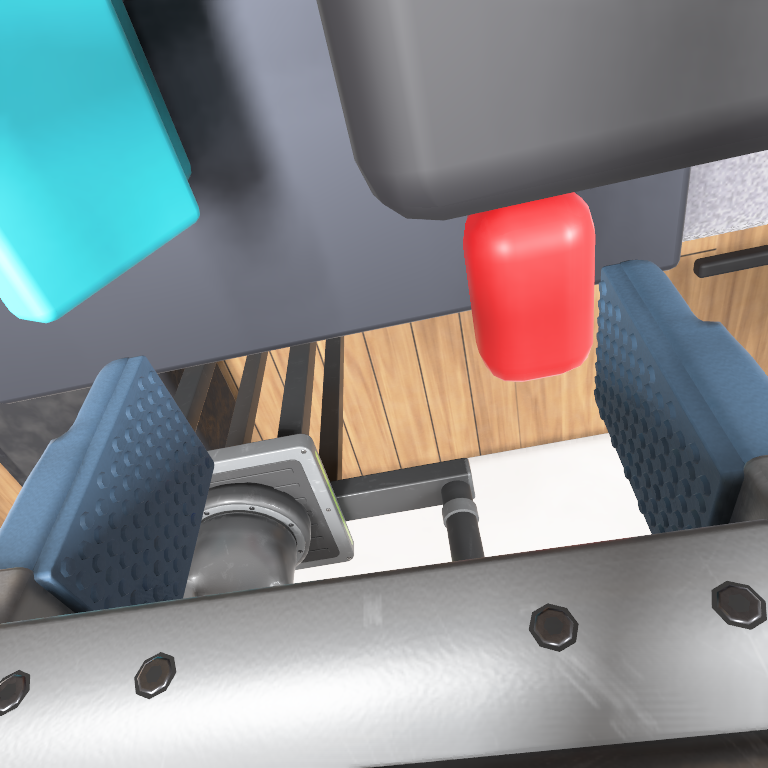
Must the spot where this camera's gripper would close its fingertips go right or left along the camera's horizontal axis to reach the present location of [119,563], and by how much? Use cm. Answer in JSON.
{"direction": "left", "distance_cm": 4.6}

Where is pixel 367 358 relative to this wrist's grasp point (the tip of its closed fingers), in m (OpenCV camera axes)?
(-0.045, -0.069, 1.478)

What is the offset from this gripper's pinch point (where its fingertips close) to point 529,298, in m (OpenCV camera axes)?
(0.068, -0.038, 0.138)

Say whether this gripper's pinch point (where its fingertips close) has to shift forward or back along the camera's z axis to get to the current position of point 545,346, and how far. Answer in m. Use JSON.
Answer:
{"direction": "forward", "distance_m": 0.156}

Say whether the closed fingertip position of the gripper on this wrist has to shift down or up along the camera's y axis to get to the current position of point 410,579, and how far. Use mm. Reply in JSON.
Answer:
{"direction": "down", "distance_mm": 24}

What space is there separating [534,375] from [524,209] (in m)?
0.087

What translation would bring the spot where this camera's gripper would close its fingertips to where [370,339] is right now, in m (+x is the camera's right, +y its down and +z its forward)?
(-0.036, -0.119, 1.439)

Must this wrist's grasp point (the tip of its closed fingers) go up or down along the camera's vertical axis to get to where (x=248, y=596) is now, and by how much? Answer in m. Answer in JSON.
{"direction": "down", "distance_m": 0.026}

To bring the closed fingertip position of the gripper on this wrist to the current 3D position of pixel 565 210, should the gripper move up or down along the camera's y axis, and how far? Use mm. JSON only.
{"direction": "up", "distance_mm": 74}

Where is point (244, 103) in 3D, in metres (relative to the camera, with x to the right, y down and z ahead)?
(-0.097, -0.195, 0.405)

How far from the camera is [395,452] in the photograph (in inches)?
72.58

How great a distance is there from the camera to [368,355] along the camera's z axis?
1.603 meters

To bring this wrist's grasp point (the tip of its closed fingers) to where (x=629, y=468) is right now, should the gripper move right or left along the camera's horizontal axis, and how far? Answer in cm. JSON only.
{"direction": "right", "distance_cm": 5.0}

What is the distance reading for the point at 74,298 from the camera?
0.947 ft

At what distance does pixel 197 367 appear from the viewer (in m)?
0.716

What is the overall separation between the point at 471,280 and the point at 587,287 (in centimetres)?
5.4

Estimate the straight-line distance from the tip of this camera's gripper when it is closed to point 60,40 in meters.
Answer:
0.251

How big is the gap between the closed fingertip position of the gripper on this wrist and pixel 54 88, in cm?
24.1

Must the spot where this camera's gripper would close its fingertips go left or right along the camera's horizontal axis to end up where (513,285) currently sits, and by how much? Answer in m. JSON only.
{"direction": "right", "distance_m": 0.060}

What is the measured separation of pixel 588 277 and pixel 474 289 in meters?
0.053
